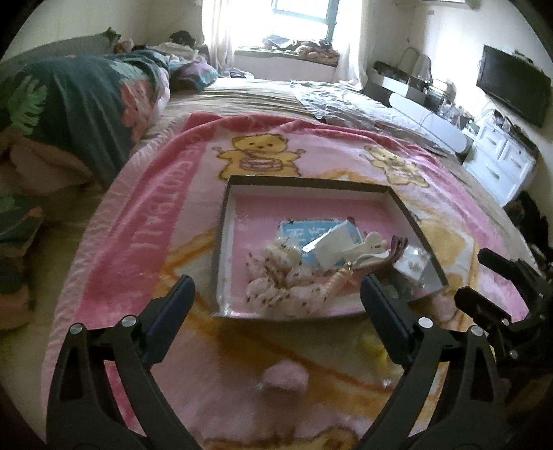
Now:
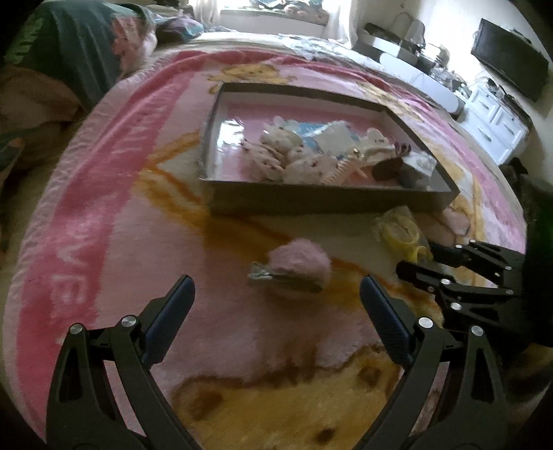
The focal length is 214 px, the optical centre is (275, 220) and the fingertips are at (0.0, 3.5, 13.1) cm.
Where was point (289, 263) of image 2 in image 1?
[277, 381]
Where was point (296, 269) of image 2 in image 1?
[281, 386]
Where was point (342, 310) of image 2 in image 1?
[316, 403]
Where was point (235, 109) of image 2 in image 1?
[243, 204]
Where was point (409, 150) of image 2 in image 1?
[405, 245]
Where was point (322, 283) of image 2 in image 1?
[301, 392]
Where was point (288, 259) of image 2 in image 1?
[276, 378]
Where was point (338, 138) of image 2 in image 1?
[337, 242]
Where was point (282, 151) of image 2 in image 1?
[282, 271]
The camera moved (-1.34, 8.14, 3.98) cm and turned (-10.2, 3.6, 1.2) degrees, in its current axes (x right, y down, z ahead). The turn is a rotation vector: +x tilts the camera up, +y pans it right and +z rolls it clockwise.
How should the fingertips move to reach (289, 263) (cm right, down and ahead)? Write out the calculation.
Match in image 1: (277, 381)
Lens distortion: too large to triangulate
Estimated depth: about 12.1 cm
Right of the camera = (x - centre x) * depth / focal length = (289 - 275) * 12.1 / 214 = 0.8 cm
Down from the camera = (y - centre y) * depth / focal length = (263 - 220) * 12.1 / 214 = 2.4 cm
Offset = (right, down, depth) - fingertips = (0.8, 2.4, 12.1) - (0.0, 3.5, 13.1) = (0.8, -1.1, -1.0) cm
Would closing now pinch that exact spot? maybe
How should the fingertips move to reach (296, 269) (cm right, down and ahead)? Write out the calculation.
Match in image 1: (281, 386)
Lens distortion: too large to triangulate
Estimated depth: about 12.0 cm
Right of the camera = (x - centre x) * depth / focal length = (296 - 275) * 12.0 / 214 = 1.2 cm
Down from the camera = (y - centre y) * depth / focal length = (269 - 220) * 12.0 / 214 = 2.7 cm
Offset = (right, down, depth) - fingertips = (1.2, 2.7, 12.0) - (0.0, 3.5, 13.1) = (1.2, -0.8, -1.1) cm
Would closing now pinch that exact spot? yes
